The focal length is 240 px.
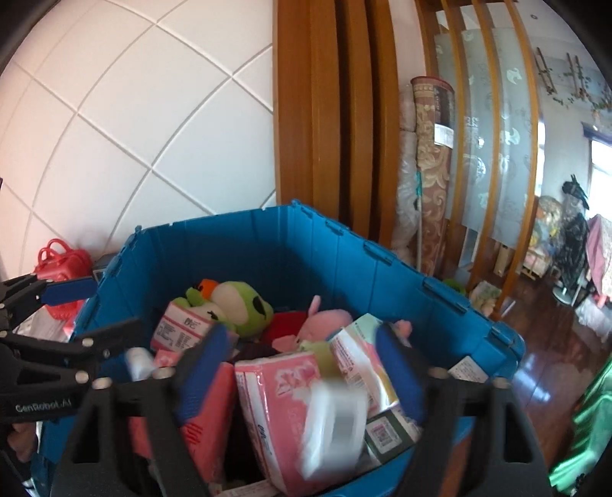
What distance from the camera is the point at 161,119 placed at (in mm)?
557

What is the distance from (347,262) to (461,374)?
24.2cm

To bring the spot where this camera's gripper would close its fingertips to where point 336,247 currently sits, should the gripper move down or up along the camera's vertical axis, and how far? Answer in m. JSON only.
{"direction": "up", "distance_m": 0.058}

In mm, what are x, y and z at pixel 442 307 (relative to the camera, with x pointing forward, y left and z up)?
(206, -143, -48)

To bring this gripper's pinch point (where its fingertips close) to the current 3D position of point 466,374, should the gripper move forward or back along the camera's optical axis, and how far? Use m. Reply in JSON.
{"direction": "forward", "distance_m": 0.020}

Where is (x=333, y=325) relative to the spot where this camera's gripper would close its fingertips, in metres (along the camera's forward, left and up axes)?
(0.173, -0.042, -0.049)

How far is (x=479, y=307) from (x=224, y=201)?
1209mm

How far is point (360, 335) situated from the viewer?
0.517 feet

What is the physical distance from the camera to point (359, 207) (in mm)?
818

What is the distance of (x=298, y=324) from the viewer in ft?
1.387

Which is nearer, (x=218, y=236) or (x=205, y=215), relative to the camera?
(x=218, y=236)

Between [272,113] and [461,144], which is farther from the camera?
[461,144]

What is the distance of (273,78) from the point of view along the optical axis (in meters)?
0.583

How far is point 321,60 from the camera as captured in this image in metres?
0.541

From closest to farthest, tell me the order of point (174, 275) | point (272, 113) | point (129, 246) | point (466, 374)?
point (466, 374), point (129, 246), point (174, 275), point (272, 113)

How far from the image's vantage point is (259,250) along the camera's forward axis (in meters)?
0.572

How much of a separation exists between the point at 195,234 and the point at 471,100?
52.04 inches

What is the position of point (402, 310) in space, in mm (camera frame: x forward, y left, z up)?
(259, -121, -59)

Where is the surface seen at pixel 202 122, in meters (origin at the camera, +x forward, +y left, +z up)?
(0.621, 0.318, 0.447)

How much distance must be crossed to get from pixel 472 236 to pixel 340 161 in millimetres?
899

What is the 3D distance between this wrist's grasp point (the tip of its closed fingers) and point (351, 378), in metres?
0.061

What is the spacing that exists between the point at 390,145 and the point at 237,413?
0.894 meters

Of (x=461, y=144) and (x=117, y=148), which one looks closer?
(x=117, y=148)

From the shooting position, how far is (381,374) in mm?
133

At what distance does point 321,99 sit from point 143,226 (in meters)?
0.719

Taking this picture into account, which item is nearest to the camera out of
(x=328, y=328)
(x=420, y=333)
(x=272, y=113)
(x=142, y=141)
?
(x=420, y=333)

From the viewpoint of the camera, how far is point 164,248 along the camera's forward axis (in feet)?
1.566
